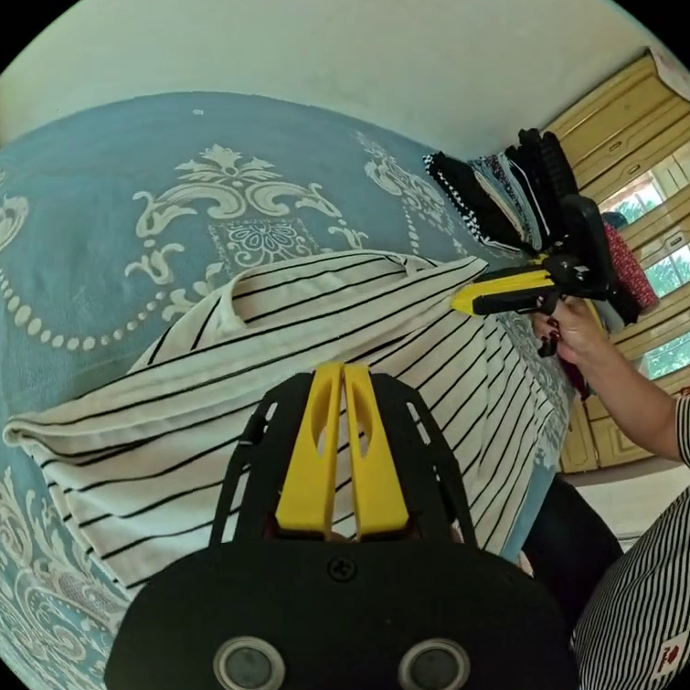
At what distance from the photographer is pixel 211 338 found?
218 millimetres

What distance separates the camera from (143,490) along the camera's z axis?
0.462 ft

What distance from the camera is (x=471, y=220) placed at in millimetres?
714

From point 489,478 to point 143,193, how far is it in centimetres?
61.9

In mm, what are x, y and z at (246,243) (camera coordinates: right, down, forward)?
(-122, -129, 296)

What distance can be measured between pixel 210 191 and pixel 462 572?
1.418 feet

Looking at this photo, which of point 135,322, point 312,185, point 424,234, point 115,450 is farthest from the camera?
point 424,234

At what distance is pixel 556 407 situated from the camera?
1.807 feet

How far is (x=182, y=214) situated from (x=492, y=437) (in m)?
0.53

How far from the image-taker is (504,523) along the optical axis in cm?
26.9

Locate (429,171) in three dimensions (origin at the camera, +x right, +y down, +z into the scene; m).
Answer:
(0.291, -0.613, 0.767)

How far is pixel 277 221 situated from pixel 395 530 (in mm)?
377

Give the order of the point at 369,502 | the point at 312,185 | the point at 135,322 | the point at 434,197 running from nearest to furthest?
the point at 369,502 < the point at 135,322 < the point at 312,185 < the point at 434,197

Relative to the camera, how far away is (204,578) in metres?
0.04

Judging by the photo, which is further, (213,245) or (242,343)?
(213,245)

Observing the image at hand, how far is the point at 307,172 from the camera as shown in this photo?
422 millimetres

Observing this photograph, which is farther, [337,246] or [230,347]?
[337,246]

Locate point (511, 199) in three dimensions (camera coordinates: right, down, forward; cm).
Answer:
(74.7, -68.0, 93.0)

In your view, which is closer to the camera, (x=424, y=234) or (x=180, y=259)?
(x=180, y=259)

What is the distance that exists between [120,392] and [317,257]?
26.9 centimetres

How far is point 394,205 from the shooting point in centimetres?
52.2

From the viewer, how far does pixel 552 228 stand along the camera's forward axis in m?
0.89

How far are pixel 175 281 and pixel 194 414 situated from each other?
5.73 inches
